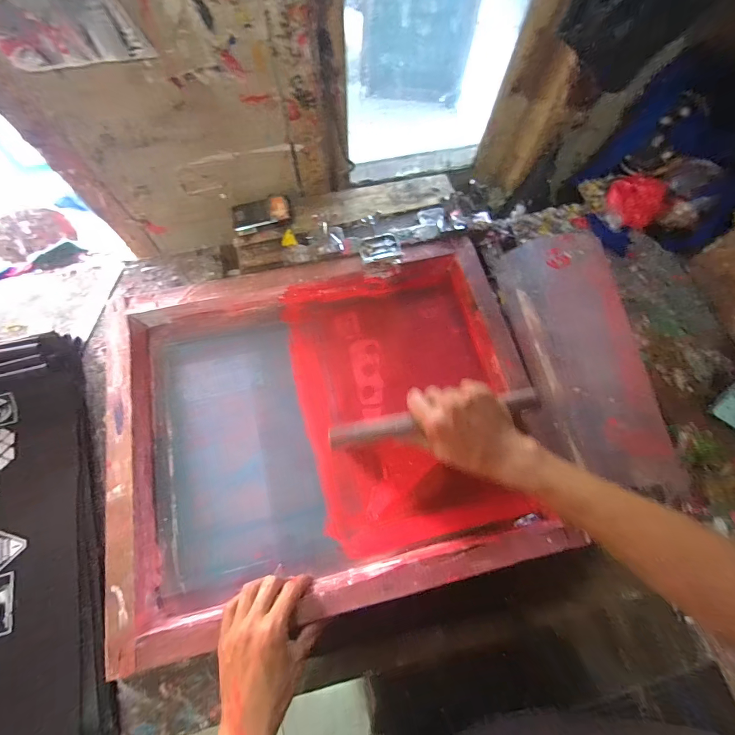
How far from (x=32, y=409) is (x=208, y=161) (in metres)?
0.429

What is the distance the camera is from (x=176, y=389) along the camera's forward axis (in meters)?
0.499

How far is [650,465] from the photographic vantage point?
0.458 metres

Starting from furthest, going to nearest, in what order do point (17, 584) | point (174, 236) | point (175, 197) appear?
point (174, 236) → point (175, 197) → point (17, 584)

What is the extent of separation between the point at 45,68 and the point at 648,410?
827 mm

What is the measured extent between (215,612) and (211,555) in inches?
2.54

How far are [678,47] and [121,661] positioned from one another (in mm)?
1097

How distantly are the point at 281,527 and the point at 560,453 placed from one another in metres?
0.376

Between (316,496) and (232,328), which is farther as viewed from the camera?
(232,328)

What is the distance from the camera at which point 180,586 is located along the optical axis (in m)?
0.419

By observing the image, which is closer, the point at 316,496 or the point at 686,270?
the point at 316,496

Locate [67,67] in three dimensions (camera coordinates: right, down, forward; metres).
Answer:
(-0.337, -0.337, 0.386)

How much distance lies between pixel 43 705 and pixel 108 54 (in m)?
0.716

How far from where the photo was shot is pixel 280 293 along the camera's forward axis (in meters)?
0.534

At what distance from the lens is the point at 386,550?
1.459 feet

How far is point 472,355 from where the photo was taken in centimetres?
52.4

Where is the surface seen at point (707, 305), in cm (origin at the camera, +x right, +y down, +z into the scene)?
(55.4, -10.2, 56.0)

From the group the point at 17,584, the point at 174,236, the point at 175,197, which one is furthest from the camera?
the point at 174,236

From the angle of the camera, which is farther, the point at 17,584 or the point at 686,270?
the point at 686,270

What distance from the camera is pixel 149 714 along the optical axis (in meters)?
0.382

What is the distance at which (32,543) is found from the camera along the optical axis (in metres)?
0.417

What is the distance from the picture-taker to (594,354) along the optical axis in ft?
1.666

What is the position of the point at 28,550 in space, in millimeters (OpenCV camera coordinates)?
(-410, 222, 416)
